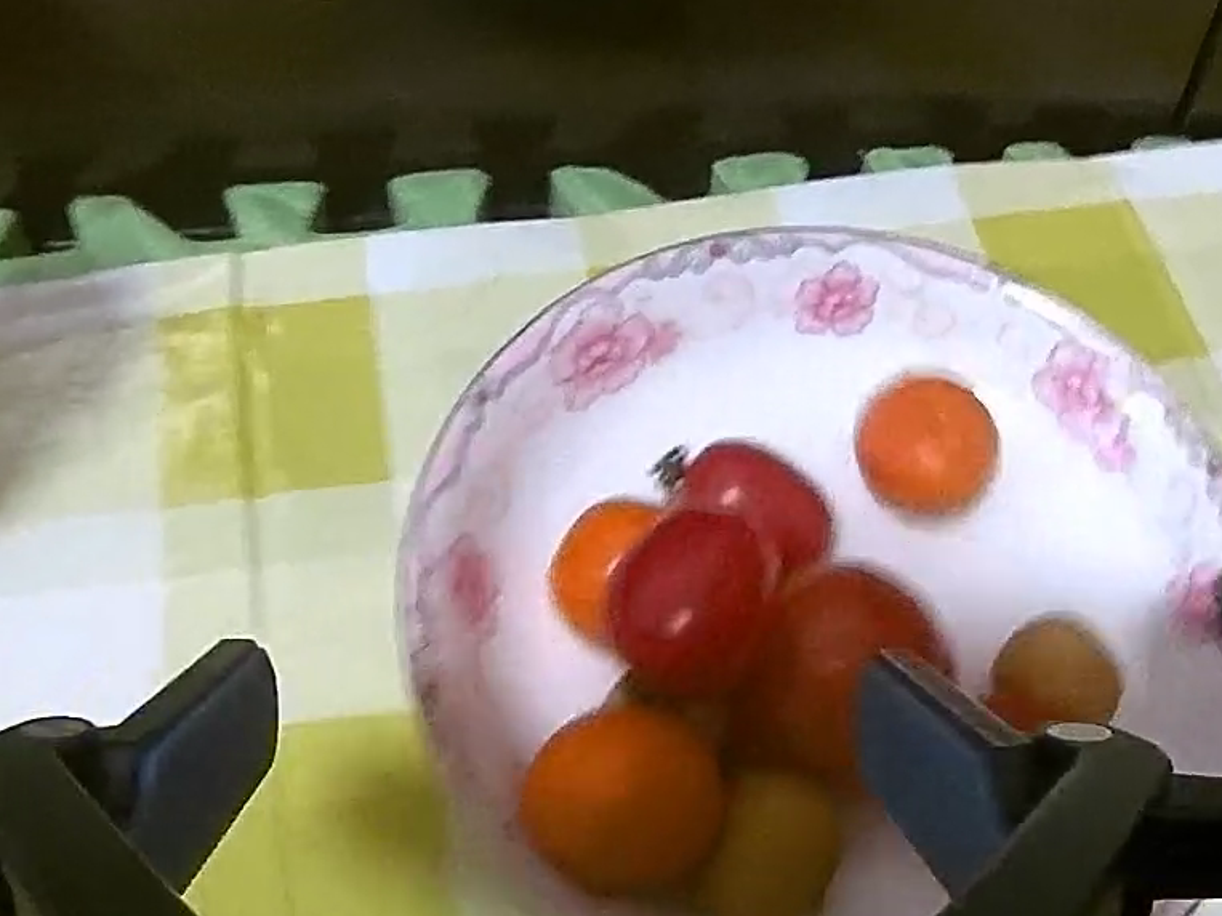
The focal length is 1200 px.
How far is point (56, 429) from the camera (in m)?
0.279
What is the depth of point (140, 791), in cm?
10.4
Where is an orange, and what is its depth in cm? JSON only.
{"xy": [625, 796], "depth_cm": 18.8}
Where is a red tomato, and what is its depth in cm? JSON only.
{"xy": [687, 594], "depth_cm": 19.9}
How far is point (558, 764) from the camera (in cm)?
19.1
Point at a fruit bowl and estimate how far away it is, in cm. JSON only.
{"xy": [1115, 514], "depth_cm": 25.9}
